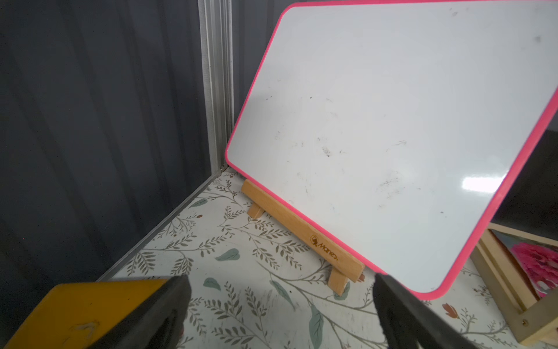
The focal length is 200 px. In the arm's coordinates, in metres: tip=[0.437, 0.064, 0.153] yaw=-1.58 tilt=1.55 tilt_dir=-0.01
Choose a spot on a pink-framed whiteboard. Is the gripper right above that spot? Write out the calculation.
Pink-framed whiteboard: pixel (400, 107)
Spot straight below the gripper: below the picture
Error right in the picture ≈ 0.129 m
Error up in the picture ≈ 0.163 m
Picture right, in the arm's axes = (cos(yaw), sin(yaw)) = (cos(-1.58), sin(-1.58)) = (-0.009, -1.000)
Picture up, in the arm's axes = (-sin(yaw), cos(yaw)) = (1.000, -0.009)
Move = error right × picture right + error up × picture up = 0.129 × (-0.009, -1.000) + 0.163 × (1.000, -0.009) = (0.162, -0.130) m
Goal = tip + move = (0.437, 0.064) + (0.162, -0.130) = (0.599, -0.066) m
Length of the move = √(0.162² + (-0.130)²) = 0.208 m
Lined up (within 0.02 m)? 0.208 ≥ 0.02, so no
